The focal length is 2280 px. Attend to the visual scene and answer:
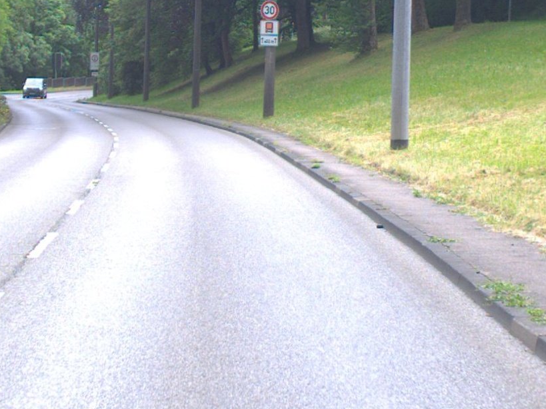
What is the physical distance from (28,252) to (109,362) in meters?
7.28

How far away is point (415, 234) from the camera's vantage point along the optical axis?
869 inches

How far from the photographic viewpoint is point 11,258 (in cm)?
1896

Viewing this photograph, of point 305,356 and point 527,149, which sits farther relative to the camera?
point 527,149

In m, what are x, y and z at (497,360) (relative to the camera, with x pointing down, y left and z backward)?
(0.84, -1.22, -12.50)

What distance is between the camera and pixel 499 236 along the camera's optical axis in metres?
20.5

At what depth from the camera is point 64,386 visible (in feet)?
37.6

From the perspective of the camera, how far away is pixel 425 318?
1468 cm

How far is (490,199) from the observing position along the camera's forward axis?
1015 inches

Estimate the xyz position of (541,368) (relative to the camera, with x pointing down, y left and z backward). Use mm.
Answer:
(871, -1437, -12291)

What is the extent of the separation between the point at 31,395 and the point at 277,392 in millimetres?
1203

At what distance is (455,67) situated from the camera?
69956 millimetres

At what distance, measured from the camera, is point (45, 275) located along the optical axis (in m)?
17.6

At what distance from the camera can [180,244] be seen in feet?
68.5

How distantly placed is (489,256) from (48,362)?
639 centimetres

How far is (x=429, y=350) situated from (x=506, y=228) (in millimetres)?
8913

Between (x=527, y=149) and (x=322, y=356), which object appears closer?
(x=322, y=356)

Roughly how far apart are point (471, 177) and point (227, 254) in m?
10.2

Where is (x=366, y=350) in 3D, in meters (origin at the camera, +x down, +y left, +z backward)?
(0.82, -0.53, -12.99)

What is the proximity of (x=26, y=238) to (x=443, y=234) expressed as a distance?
394cm
